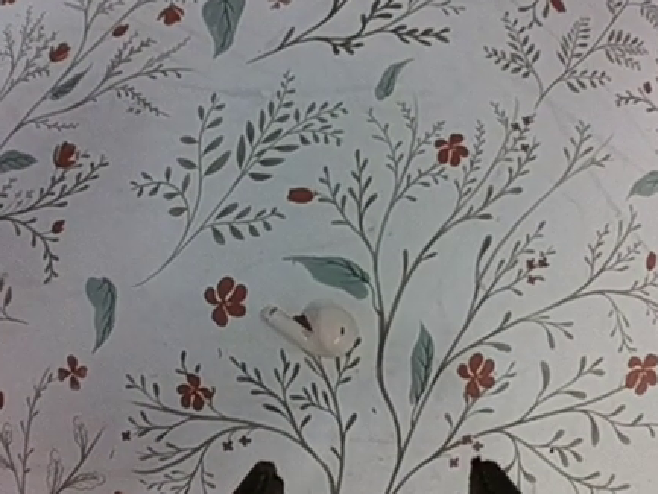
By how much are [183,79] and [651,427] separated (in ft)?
0.80

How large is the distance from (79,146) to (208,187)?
6.1 centimetres

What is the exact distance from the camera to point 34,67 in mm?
205

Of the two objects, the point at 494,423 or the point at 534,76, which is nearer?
the point at 494,423

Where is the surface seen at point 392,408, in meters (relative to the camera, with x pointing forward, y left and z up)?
(0.180, -0.022, -0.058)

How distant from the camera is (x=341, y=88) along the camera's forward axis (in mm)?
204

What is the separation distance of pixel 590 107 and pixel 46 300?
244 mm

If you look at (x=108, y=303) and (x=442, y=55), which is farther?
(x=442, y=55)

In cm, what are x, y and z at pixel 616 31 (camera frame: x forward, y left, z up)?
(21.5, -14.2, 10.7)

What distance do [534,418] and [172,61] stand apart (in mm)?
206

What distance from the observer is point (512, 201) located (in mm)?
196

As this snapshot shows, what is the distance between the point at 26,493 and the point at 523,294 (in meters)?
0.21

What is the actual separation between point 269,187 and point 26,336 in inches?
4.54

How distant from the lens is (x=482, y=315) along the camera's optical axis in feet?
0.61

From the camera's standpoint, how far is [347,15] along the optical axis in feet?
0.69

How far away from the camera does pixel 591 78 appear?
208 mm

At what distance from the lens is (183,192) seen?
0.20m

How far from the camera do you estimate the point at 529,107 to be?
0.20 meters

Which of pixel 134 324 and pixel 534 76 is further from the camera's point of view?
pixel 534 76

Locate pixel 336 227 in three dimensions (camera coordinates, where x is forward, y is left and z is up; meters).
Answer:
(0.193, -0.003, 0.007)

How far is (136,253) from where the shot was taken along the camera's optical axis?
190mm
